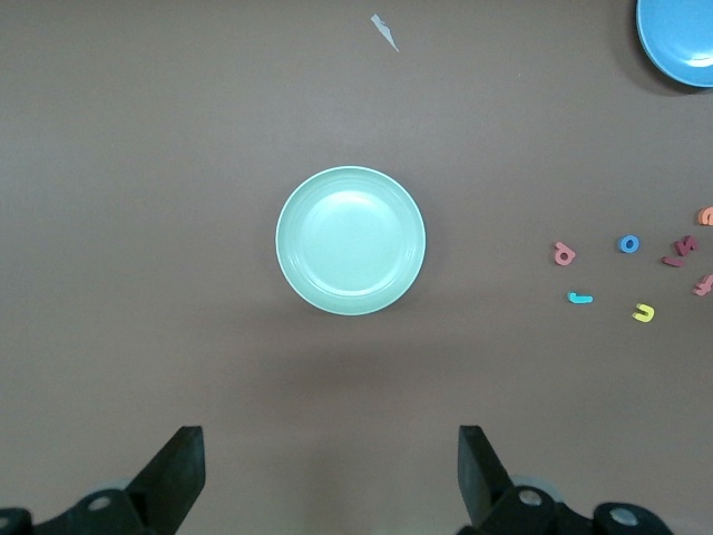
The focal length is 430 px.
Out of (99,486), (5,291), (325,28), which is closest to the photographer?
(325,28)

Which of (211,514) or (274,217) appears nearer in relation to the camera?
(274,217)

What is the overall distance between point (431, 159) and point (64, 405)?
638mm

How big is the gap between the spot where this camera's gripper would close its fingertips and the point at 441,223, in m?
0.462

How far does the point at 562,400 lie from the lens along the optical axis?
63.2 centimetres

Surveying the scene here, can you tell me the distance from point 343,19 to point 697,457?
0.809m

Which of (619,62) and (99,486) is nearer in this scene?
(619,62)

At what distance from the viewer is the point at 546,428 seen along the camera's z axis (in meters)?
0.638

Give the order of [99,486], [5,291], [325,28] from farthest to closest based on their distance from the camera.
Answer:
[99,486]
[5,291]
[325,28]

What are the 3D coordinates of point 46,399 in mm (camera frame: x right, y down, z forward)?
(-462, 187, 630)

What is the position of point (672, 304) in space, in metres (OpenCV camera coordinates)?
(0.445, 0.046, 0.610)

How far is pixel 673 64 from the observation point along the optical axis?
54.8cm

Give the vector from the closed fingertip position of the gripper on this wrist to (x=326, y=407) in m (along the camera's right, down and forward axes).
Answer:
(-0.038, 0.136, 0.468)

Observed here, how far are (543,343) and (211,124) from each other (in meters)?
0.551

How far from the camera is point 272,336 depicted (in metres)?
0.615

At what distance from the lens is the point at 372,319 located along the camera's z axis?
612mm

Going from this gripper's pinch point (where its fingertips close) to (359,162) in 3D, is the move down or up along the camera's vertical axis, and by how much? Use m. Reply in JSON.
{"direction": "up", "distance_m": 0.210}

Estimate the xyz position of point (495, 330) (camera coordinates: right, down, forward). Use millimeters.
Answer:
(193, 83, 615)

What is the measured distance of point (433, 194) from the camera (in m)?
0.585

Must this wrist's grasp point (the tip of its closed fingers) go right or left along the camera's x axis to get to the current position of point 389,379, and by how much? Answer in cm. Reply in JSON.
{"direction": "right", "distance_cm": 5.3}

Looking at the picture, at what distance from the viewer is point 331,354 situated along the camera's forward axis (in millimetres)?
620

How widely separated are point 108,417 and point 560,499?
27.34 inches

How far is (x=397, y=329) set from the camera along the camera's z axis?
24.17 inches

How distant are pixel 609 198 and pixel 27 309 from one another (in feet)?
2.722

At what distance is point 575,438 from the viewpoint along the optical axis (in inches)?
25.24

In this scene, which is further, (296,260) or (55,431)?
(55,431)

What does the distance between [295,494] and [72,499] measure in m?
0.342
